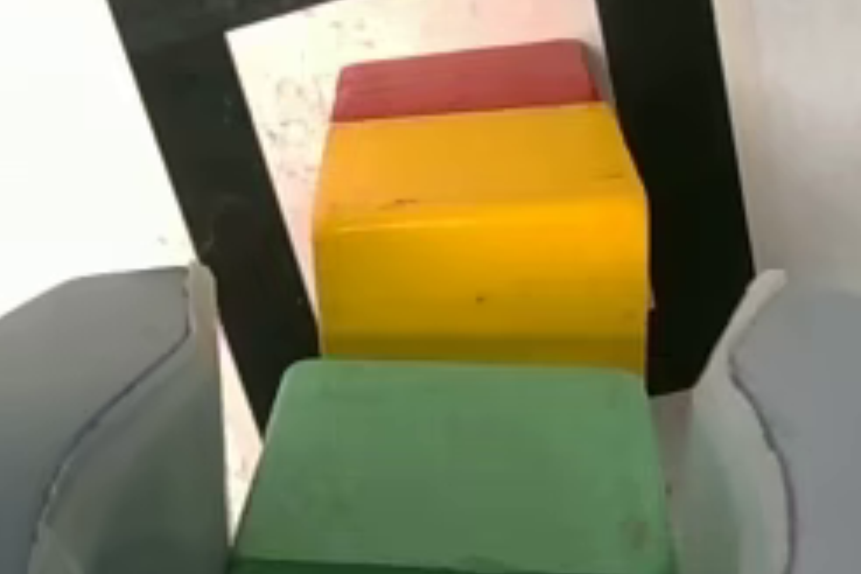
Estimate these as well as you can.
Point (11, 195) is 0.0cm above the work surface.
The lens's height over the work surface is 23.6cm.
